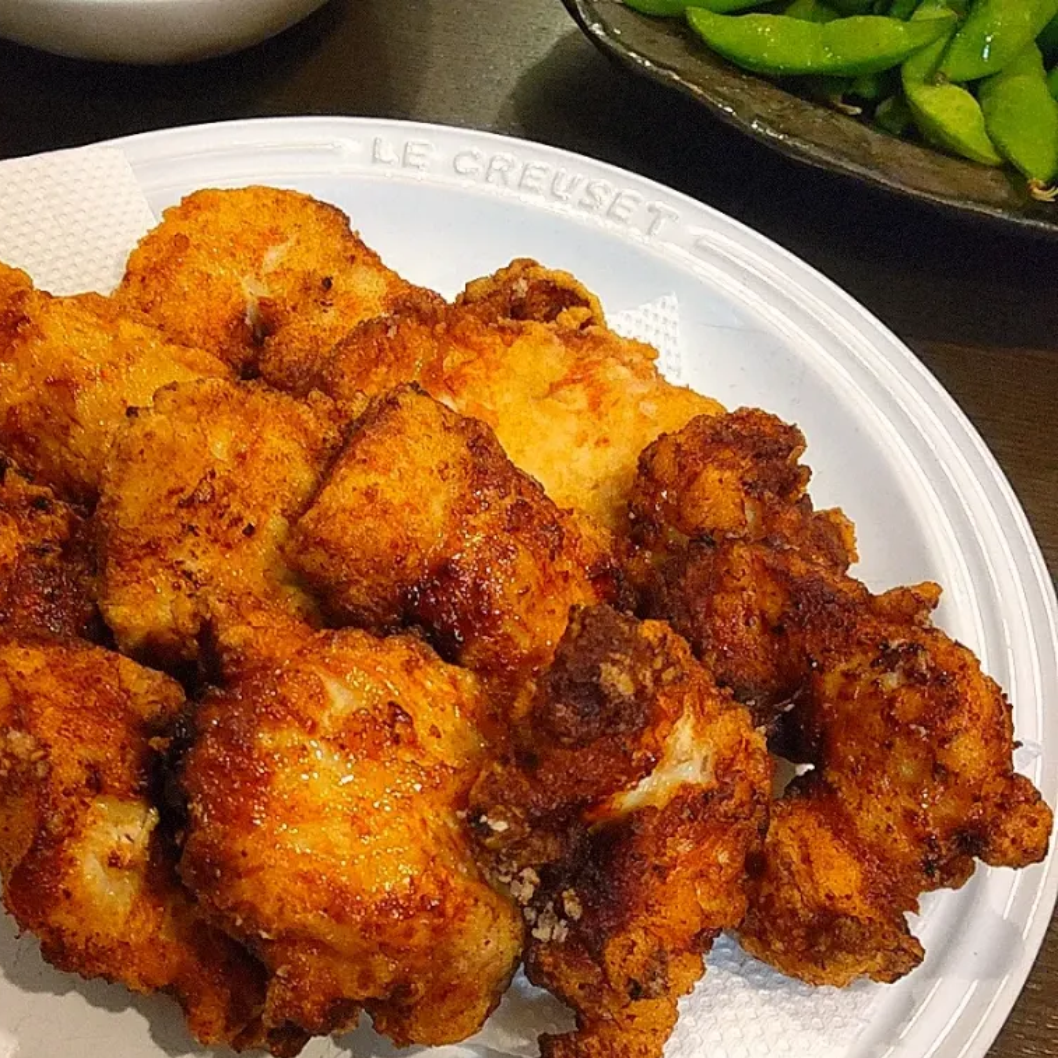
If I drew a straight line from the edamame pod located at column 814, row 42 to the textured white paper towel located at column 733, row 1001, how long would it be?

235 millimetres.

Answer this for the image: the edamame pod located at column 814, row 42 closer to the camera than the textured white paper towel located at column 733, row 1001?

No.

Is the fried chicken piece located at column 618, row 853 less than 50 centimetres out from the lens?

Yes.

